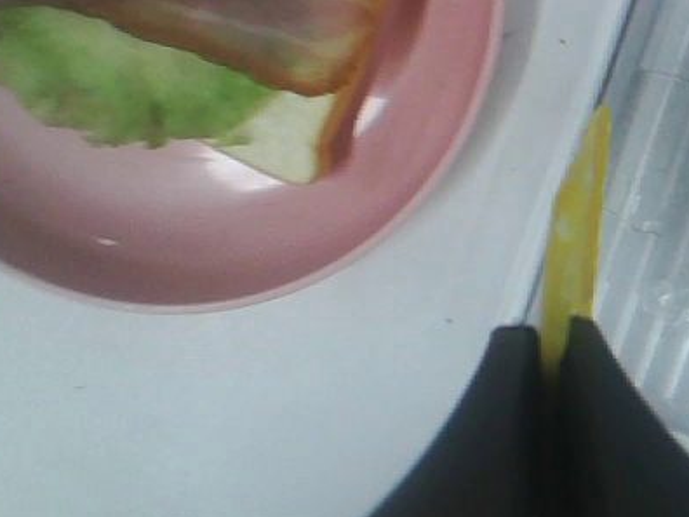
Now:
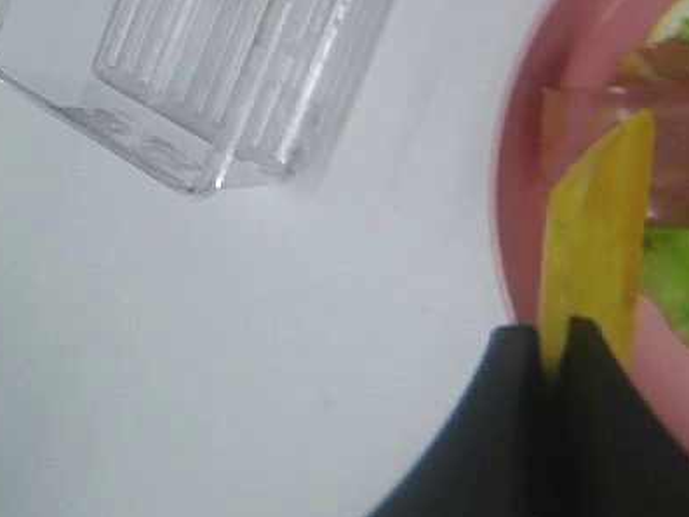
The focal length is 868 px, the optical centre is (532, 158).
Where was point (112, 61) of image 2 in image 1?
out of view
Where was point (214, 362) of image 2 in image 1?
out of view
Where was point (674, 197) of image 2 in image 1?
out of view
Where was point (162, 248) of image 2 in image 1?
out of view
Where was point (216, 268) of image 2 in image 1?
out of view
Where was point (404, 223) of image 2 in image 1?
out of view
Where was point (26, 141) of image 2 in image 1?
out of view
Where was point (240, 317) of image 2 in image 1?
out of view
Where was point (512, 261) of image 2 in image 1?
out of view
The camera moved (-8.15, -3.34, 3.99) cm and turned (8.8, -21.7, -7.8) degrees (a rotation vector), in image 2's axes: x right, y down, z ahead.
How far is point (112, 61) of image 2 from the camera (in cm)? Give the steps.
Match in image 1: out of view, so can't triangulate
Depth by eye ≈ 39.0 cm
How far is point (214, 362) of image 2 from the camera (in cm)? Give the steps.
Match in image 1: out of view, so can't triangulate
Depth by eye ≈ 35.4 cm
